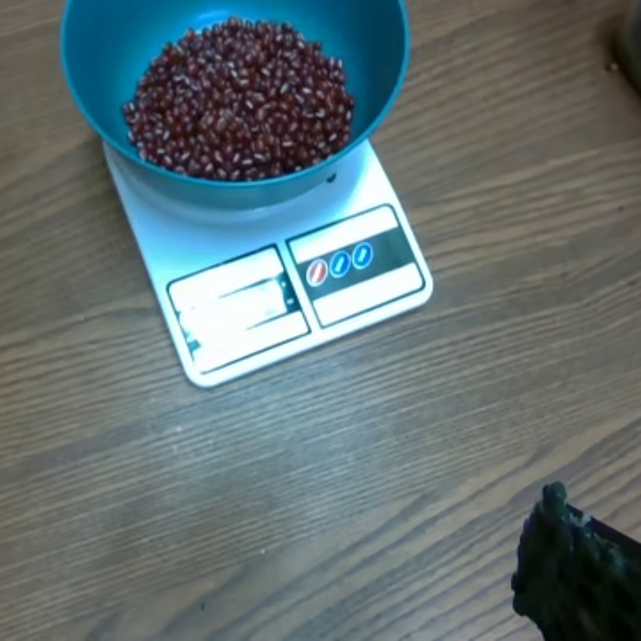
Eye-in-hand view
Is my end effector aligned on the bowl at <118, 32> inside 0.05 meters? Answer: No.
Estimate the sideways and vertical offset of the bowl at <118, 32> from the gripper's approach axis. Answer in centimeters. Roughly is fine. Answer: 8 left, 8 up
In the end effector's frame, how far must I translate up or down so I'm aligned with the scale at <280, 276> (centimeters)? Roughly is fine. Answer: 5 down
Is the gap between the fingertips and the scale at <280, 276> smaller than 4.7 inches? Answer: No.
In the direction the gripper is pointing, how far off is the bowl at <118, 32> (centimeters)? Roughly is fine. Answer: 28
